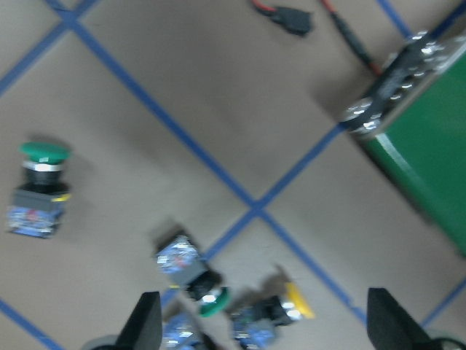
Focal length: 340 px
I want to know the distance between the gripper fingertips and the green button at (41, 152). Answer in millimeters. About 218 millimeters.
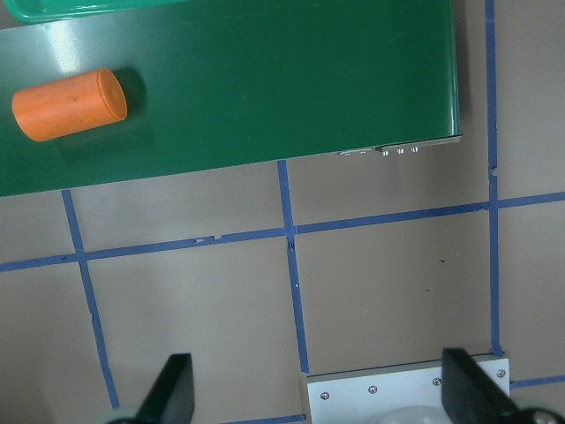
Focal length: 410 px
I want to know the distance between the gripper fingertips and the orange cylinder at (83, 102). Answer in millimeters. About 306 millimeters.
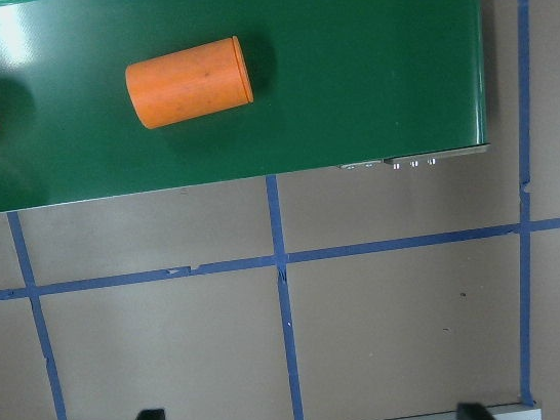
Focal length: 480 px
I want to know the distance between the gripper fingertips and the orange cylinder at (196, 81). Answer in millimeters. About 251 millimeters.
